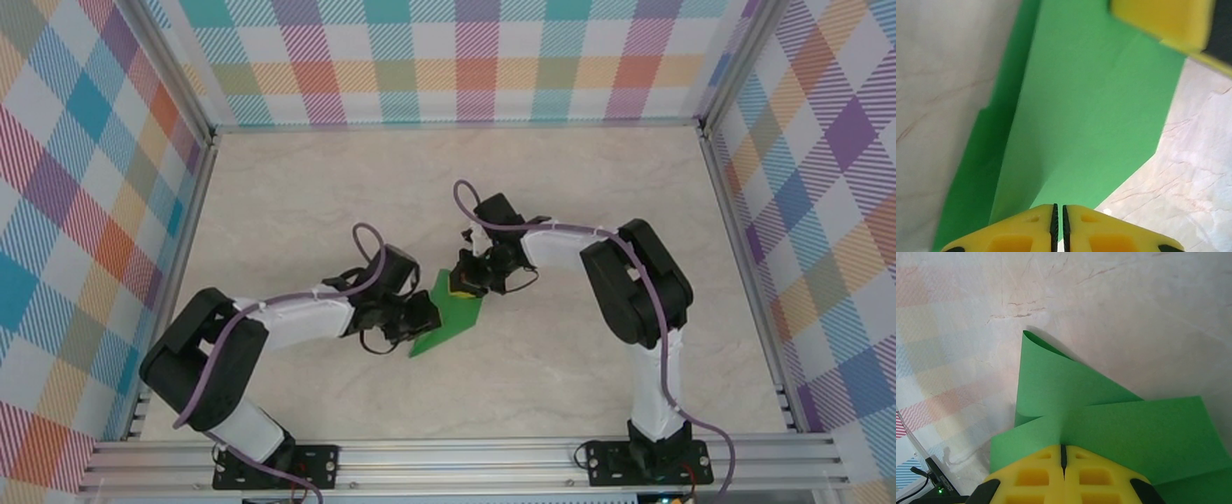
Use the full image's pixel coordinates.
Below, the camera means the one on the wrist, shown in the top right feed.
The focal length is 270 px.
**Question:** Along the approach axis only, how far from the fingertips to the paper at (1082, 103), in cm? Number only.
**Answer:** 2.4

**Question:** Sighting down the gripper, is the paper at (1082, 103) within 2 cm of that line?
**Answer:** no

